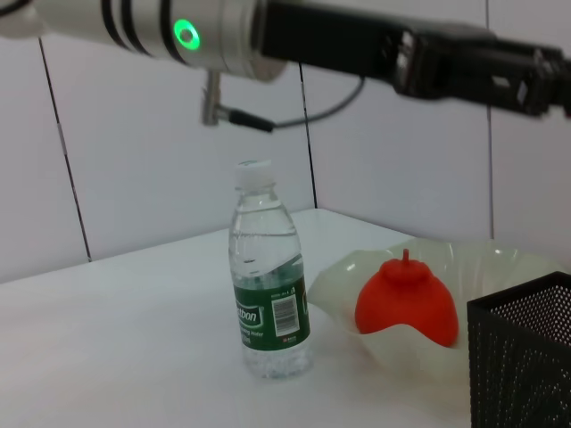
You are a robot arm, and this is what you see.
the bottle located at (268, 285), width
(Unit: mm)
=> Looks like 58 mm.
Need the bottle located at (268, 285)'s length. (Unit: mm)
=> About 176 mm, I think.
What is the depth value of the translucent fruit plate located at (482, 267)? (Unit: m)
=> Roughly 0.533 m.
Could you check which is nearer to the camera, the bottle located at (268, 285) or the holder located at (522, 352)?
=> The holder, it seems.
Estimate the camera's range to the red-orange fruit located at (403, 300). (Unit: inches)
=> Roughly 17.8 in.
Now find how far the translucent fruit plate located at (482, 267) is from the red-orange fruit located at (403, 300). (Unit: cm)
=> roughly 12.6 cm
